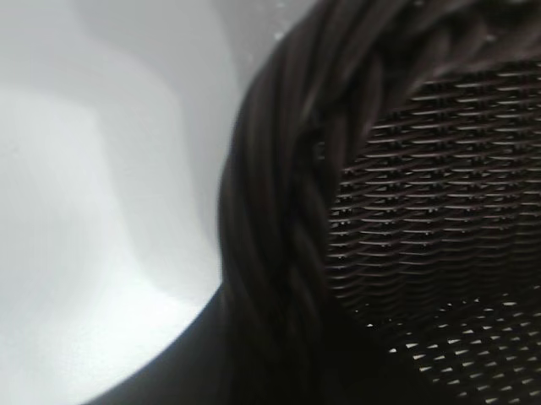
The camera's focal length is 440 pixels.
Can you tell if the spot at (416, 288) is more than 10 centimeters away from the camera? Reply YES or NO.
YES
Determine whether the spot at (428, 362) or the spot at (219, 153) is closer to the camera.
Pretty sure it's the spot at (219, 153).
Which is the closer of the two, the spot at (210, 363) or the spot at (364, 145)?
The spot at (210, 363), by the look of it.
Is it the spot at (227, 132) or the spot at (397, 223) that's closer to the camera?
The spot at (227, 132).
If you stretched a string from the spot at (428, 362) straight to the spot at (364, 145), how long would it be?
approx 11.2 centimeters
